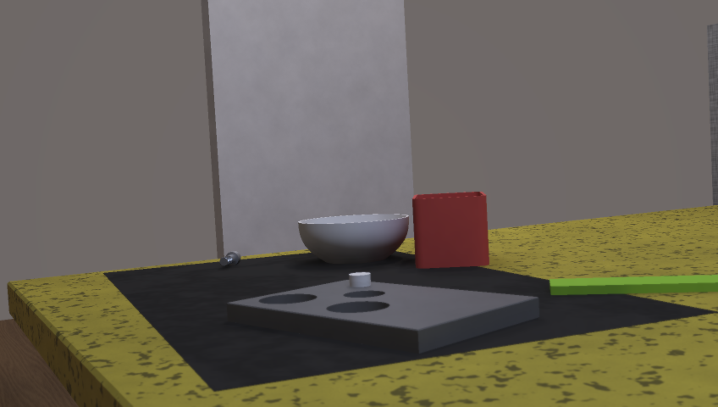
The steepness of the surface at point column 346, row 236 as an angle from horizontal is 78°.
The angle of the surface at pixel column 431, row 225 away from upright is 0°.
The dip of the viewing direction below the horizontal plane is 3°.
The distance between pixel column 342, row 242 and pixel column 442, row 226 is 0.09 metres.
